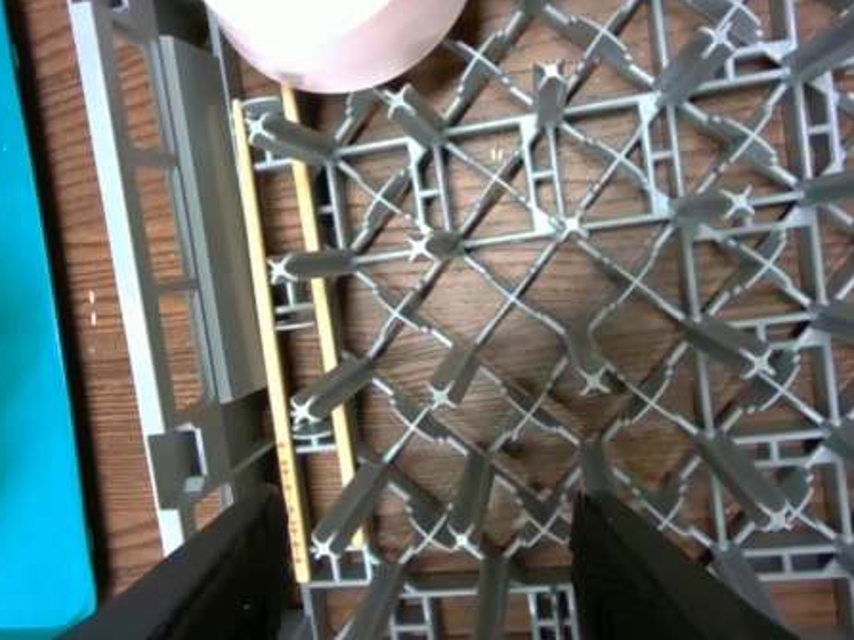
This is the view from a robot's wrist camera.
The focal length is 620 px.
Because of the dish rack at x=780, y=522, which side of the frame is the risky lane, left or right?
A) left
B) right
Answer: B)
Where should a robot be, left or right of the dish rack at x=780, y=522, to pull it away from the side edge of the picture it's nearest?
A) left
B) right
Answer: A)
